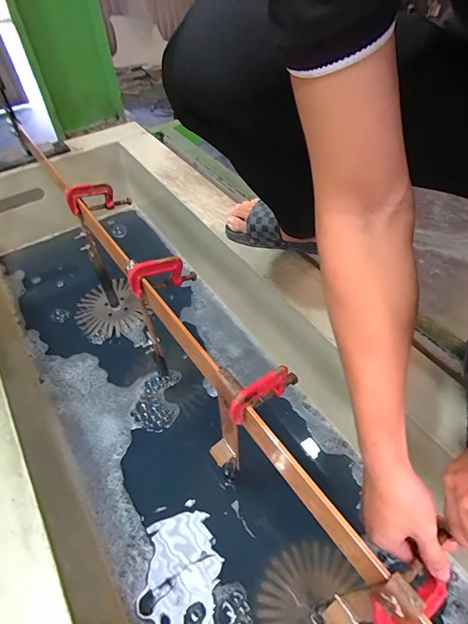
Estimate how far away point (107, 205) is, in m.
0.738
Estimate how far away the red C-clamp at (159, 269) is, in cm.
59.6
